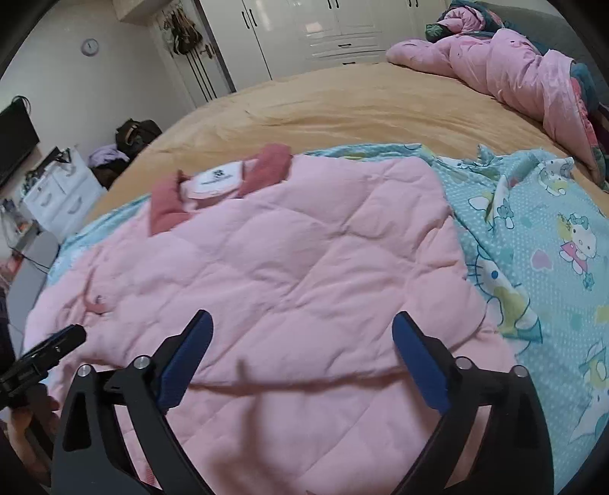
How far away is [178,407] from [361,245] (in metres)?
0.193

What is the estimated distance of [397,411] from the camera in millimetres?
104

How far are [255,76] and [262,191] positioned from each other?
2.413 m

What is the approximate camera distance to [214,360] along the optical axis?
13.6 cm

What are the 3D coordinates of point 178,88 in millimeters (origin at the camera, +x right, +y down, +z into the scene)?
(-1691, -2210, 2271)

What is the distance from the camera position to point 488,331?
0.118 meters

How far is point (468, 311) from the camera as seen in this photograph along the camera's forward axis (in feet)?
0.391

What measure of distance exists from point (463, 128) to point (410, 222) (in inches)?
14.17

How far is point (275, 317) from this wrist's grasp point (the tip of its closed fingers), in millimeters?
27

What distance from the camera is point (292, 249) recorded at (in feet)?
0.585

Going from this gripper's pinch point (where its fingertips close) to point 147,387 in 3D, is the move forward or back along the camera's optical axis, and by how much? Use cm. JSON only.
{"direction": "back", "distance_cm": 7.5}

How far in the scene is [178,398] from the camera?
0.221ft

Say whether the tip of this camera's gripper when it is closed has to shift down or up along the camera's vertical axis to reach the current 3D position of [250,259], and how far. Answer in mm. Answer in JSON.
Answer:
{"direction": "up", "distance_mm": 30}

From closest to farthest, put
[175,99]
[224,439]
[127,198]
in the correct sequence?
1. [224,439]
2. [127,198]
3. [175,99]

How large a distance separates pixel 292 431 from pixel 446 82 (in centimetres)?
110.5

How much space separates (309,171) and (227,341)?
0.712 feet

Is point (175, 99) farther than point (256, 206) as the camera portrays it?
Yes

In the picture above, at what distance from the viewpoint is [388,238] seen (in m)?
0.164

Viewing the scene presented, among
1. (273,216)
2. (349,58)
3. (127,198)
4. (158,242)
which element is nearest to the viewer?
(273,216)

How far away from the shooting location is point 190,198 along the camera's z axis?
0.310m

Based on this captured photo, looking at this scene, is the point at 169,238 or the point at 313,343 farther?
the point at 169,238

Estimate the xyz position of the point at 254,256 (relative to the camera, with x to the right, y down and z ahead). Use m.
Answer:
(-0.037, 0.005, 0.180)

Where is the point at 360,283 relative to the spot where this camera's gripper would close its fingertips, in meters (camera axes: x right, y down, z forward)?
(0.037, -0.015, 0.019)

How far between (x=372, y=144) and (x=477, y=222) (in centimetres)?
20.2

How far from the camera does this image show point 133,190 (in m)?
0.541

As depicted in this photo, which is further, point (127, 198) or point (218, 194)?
point (127, 198)

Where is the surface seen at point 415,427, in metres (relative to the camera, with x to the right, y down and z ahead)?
(0.064, 0.101, 0.093)
